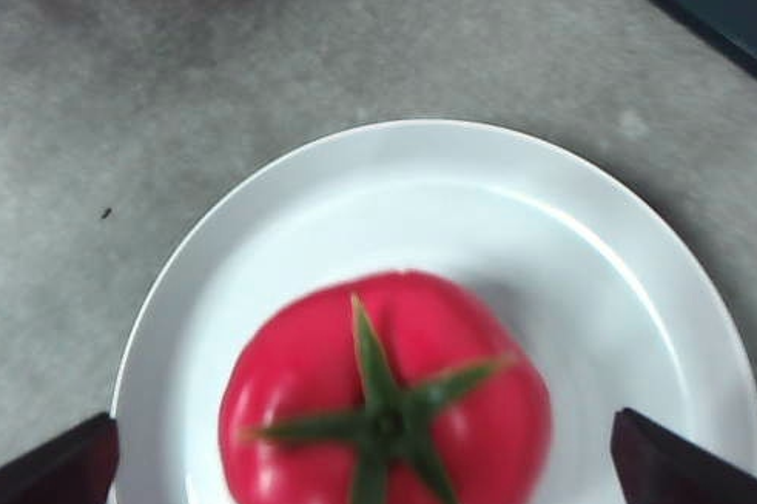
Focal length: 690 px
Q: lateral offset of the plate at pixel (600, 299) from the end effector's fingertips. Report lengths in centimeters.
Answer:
6.7 right
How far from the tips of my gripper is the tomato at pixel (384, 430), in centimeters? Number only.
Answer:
3.0
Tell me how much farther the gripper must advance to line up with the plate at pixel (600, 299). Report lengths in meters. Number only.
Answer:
0.080
